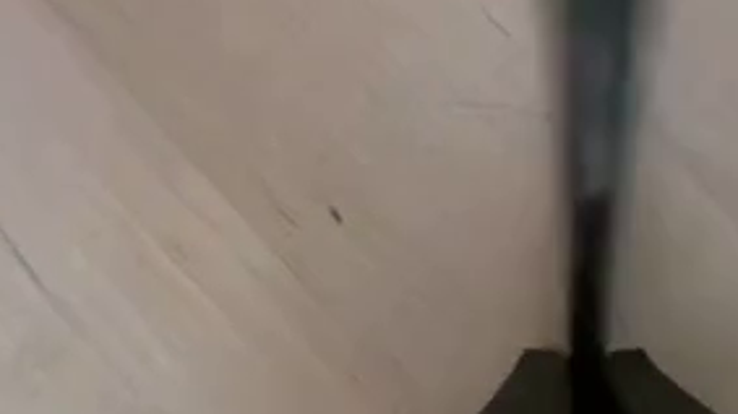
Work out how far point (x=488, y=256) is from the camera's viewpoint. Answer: about 3.9in
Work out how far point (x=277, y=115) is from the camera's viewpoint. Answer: about 4.2in
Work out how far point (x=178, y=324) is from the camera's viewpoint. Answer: about 4.4in
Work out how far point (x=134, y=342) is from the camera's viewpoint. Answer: about 4.4in
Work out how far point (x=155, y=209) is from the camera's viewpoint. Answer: about 4.4in
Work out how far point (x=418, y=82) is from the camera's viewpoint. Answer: about 4.1in
